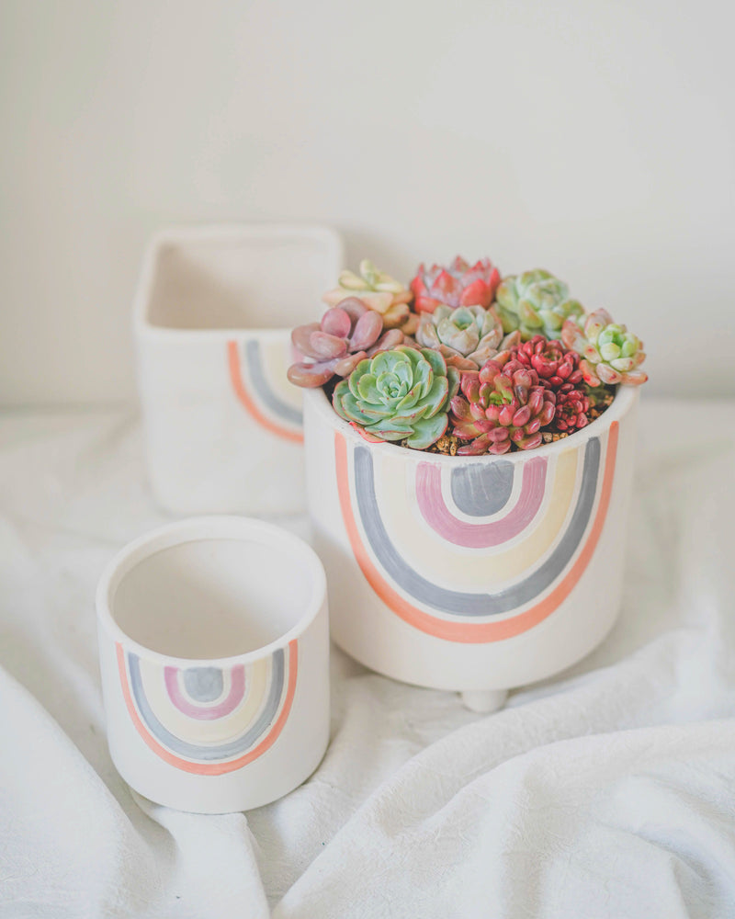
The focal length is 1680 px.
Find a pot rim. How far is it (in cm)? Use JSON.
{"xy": [511, 457], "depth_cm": 66.7}
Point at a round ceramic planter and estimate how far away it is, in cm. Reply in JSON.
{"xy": [469, 552], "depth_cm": 68.2}
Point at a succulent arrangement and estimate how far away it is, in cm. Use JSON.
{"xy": [465, 358], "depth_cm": 69.2}
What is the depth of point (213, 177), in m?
0.844
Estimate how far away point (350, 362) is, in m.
0.690
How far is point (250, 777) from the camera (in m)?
0.672
